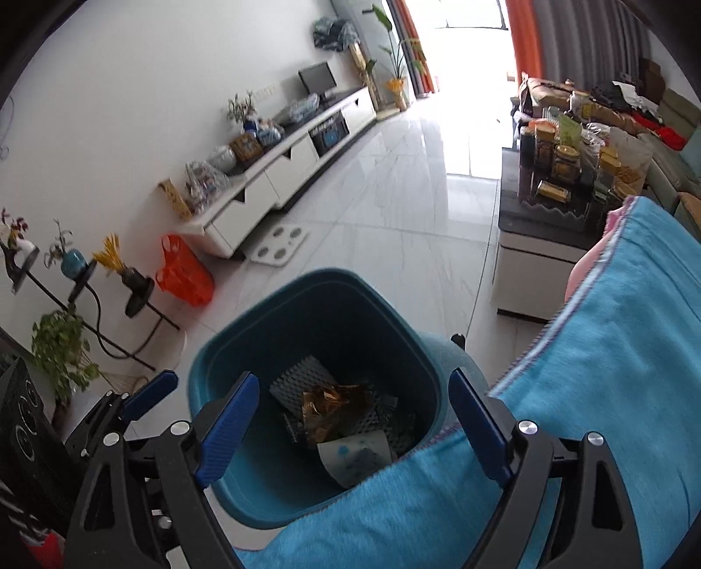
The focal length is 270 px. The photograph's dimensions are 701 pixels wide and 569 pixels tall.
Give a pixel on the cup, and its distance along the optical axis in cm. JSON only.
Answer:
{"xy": [355, 458], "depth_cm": 27.3}

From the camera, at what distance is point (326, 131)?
5.627 ft

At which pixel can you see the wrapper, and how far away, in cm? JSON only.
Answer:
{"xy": [332, 405], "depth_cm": 32.3}

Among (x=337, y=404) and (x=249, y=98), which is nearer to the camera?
(x=337, y=404)

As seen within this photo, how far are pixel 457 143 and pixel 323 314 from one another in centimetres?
204.5

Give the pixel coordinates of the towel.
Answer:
(605, 350)

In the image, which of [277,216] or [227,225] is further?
[277,216]

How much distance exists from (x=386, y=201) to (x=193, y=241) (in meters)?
1.14

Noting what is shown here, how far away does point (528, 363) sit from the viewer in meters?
0.11

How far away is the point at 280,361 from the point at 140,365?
63.35 inches

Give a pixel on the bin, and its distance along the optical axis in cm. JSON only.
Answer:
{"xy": [315, 297], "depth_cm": 26.6}

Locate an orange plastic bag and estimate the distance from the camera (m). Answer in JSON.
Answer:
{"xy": [186, 276], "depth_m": 1.215}

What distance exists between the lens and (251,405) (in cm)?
10.5

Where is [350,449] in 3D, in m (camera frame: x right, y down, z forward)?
(-0.003, 0.167, 0.275)

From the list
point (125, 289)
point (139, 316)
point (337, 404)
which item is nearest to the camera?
point (337, 404)

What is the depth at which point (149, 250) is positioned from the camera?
3.974ft

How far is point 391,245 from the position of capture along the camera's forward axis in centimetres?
122.1

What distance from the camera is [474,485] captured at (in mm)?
83

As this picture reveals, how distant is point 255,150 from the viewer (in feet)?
4.66

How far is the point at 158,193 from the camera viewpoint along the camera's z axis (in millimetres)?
1158

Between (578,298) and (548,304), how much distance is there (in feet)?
2.33

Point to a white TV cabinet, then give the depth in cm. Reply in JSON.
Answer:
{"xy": [280, 174], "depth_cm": 150.6}

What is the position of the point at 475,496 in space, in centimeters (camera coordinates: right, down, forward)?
(4.9, 7.8, 7.9)
